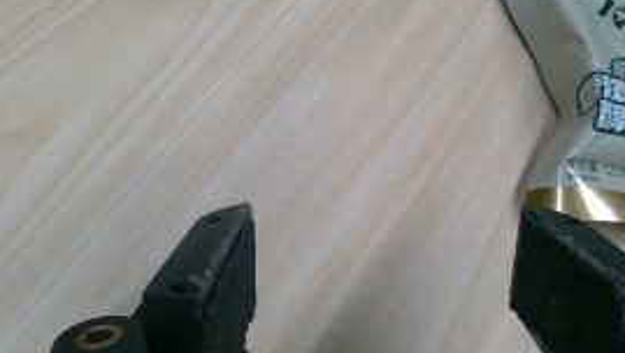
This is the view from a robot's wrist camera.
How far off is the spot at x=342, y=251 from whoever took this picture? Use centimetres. About 14.7 centimetres.
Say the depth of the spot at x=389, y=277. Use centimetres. It's roughly 14.4 centimetres from the lens.
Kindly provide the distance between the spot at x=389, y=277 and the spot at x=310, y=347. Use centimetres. About 3.0 centimetres, straight-line.
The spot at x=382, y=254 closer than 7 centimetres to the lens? no
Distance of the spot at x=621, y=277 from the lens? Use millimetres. The spot at x=621, y=277 sits about 67 millimetres away.
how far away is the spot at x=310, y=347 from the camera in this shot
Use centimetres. I'd say 13.3 centimetres.
